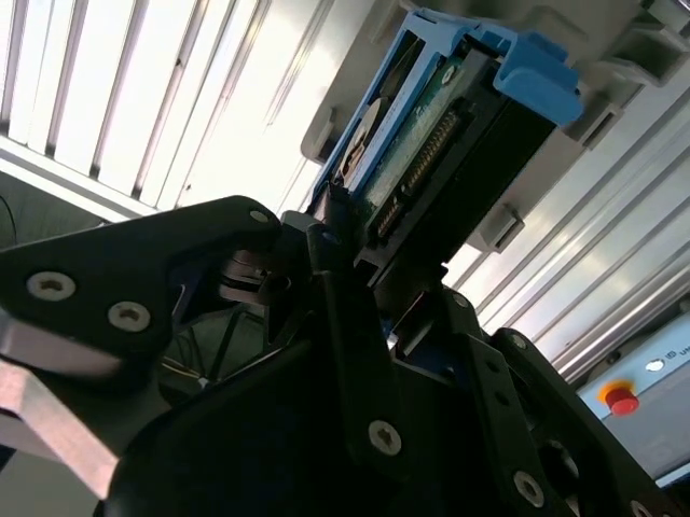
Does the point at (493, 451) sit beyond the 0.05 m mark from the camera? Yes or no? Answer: Yes.
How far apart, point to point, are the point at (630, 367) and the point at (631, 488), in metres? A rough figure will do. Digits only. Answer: 0.44
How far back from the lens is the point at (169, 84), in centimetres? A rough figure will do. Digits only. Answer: 35
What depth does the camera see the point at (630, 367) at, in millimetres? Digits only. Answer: 440
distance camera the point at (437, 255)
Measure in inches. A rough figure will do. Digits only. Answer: 5
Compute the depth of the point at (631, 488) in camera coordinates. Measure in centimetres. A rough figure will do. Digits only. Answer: 8
